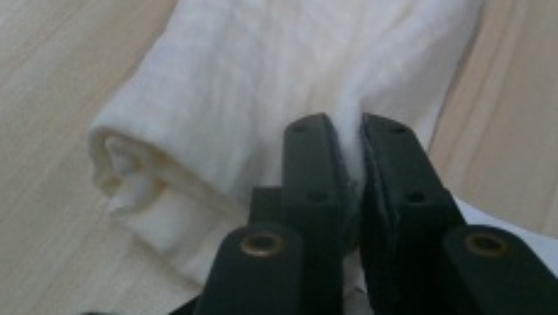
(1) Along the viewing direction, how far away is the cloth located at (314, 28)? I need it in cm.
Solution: 12 cm
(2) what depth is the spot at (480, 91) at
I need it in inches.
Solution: 5 in
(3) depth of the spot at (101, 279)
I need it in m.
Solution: 0.11 m
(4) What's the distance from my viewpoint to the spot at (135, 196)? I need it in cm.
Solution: 10 cm
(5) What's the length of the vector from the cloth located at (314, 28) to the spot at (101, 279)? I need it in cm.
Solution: 7 cm
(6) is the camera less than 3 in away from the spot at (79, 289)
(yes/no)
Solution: no
